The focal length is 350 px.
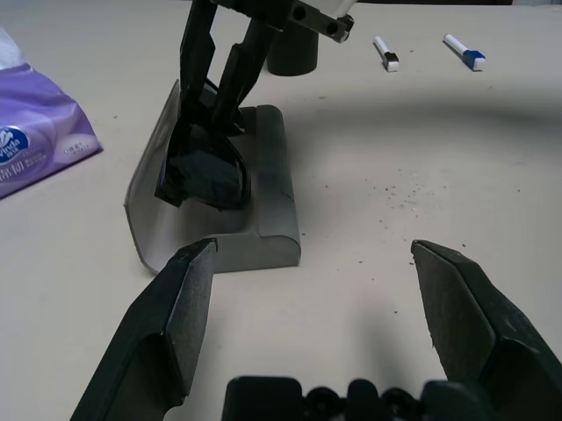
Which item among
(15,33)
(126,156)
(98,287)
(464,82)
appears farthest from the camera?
(15,33)

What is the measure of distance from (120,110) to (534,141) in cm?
37.7

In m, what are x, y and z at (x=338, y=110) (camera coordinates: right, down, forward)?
(0.053, -0.097, 0.319)

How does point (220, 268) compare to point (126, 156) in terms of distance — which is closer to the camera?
point (220, 268)

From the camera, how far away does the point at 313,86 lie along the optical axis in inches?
14.33

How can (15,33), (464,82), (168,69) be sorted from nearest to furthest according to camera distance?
1. (464,82)
2. (168,69)
3. (15,33)

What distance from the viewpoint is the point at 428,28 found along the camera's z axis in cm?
48.5

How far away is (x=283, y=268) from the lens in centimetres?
18.6

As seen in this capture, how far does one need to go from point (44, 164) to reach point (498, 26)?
1.853 feet

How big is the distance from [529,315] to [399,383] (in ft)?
0.23

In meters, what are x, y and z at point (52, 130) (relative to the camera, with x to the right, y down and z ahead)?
(-0.172, -0.063, 0.254)

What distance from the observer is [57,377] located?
14.9 centimetres

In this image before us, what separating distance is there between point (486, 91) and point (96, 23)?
723 millimetres

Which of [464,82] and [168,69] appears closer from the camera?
[464,82]

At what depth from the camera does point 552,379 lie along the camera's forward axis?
62 mm

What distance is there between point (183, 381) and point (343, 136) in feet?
0.78

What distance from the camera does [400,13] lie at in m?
0.56

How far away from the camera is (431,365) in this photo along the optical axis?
141 millimetres

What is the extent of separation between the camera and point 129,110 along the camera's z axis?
1.162 feet

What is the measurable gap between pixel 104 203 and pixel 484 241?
244 mm

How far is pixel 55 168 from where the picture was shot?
269mm

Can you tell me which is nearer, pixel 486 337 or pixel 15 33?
pixel 486 337

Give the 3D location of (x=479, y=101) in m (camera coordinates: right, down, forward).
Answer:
(0.180, -0.103, 0.310)
